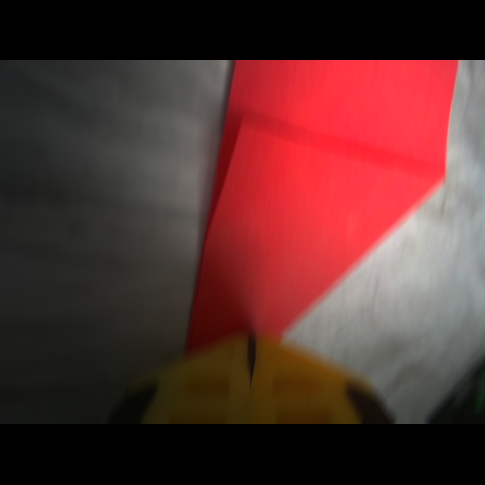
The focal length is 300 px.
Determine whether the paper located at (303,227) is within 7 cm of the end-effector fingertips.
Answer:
Yes.
